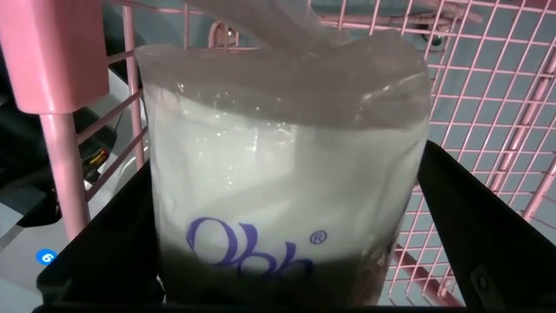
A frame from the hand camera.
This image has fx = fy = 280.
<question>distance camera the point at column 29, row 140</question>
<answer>About 0.562 metres.</answer>
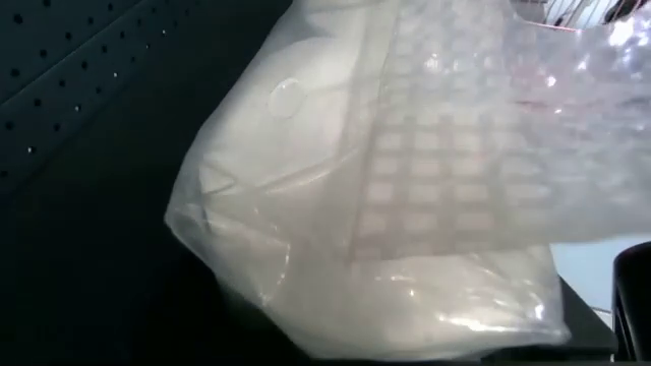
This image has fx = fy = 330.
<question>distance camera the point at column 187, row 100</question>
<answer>About 0.308 metres.</answer>
